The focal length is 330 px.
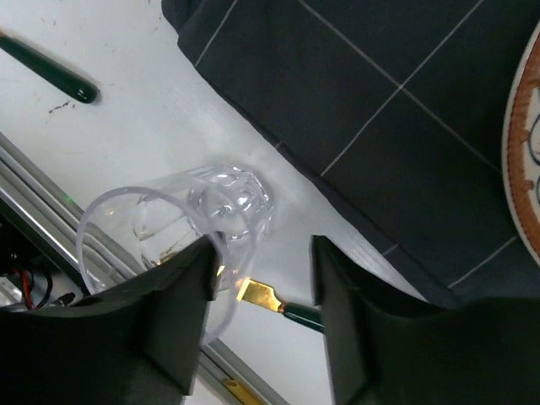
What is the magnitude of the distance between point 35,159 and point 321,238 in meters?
0.263

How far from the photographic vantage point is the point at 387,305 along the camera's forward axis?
0.073 meters

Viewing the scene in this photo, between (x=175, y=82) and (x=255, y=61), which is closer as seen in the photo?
(x=255, y=61)

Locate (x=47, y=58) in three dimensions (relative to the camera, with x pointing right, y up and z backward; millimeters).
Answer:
(-164, 101, -233)

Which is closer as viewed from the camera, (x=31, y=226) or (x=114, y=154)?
(x=114, y=154)

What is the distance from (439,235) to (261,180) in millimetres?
110

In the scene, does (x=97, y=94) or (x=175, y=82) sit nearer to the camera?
(x=175, y=82)

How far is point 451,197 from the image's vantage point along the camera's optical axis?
176 mm

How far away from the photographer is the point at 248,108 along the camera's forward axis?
19.0 cm

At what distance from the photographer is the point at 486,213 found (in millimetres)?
173

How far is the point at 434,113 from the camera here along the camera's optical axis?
0.167 m

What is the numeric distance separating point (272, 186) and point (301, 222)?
0.030m

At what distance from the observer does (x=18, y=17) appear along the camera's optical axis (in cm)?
23.1

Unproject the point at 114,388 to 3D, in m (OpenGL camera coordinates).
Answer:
(-0.032, -0.036, -0.063)

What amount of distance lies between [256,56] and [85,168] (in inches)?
6.67

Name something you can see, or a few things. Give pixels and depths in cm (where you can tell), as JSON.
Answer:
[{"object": "placemat", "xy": [380, 110], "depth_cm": 17.5}, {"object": "glass", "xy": [181, 224]}, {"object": "knife", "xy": [283, 305], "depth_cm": 24.0}]

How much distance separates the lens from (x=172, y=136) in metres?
0.225

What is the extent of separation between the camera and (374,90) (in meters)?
0.173
